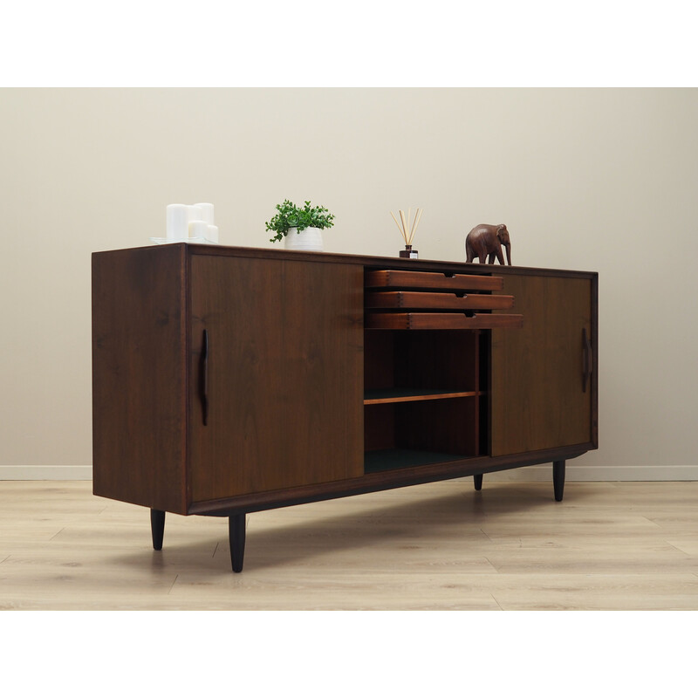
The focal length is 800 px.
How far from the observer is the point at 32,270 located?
137 inches

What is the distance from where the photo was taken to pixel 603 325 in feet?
11.6

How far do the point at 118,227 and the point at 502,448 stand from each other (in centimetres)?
192

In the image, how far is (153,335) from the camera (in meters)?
1.99

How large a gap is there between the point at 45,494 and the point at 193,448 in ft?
5.03

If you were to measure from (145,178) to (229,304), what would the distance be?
1.71 metres

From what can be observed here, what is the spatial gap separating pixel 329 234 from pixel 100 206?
101cm

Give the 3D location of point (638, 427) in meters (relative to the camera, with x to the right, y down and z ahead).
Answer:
(1.29, 0.35, 3.55)

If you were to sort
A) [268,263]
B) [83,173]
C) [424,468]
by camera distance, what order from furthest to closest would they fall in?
[83,173] → [424,468] → [268,263]

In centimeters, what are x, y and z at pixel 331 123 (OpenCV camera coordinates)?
(-8, -99, 349)

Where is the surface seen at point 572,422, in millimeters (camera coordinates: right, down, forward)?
(853, 281, 3031)

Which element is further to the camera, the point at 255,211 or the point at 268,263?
the point at 255,211

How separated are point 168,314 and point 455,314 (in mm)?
957

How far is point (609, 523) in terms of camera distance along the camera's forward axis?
2.73 metres

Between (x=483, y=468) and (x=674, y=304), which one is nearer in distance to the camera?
(x=483, y=468)

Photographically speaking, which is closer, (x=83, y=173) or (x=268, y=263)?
(x=268, y=263)

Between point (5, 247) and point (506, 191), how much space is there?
87.2 inches

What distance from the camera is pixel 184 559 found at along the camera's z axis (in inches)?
89.8

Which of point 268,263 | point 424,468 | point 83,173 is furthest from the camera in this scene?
point 83,173

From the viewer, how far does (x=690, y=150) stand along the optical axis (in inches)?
139

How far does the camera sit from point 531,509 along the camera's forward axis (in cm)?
297

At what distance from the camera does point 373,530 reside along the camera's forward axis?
2.65m

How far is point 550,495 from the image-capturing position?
128 inches
